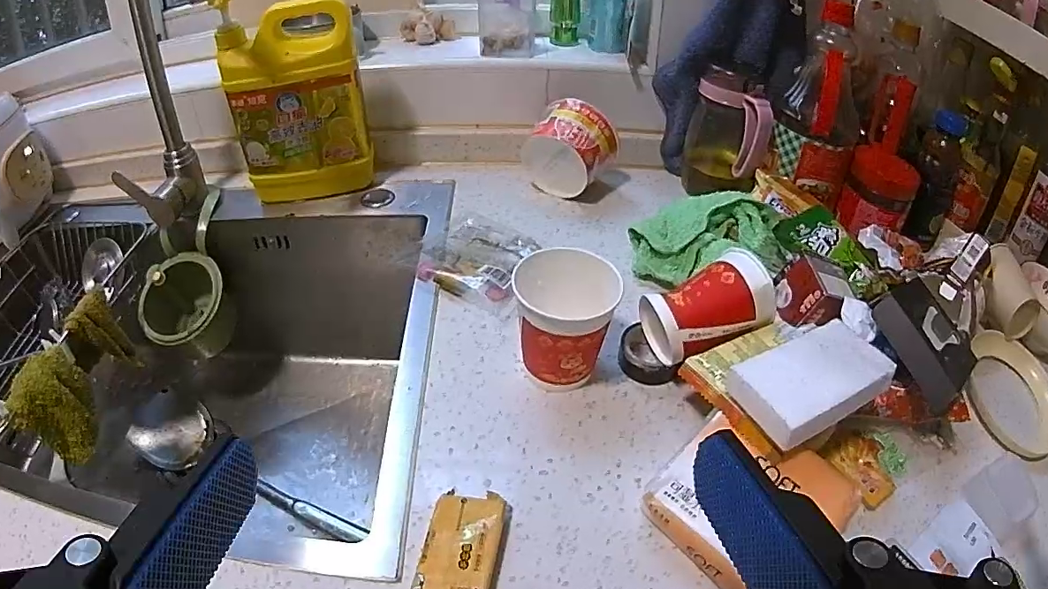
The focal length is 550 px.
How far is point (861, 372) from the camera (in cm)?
25.8
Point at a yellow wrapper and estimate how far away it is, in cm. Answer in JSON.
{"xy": [456, 562], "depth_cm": 27.1}
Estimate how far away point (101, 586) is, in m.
0.059
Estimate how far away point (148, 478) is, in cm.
55.8
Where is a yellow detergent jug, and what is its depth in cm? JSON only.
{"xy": [297, 96], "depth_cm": 49.8}
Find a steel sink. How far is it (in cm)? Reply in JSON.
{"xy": [297, 361], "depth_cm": 69.9}
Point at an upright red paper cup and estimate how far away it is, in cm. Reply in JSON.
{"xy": [566, 317], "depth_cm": 32.2}
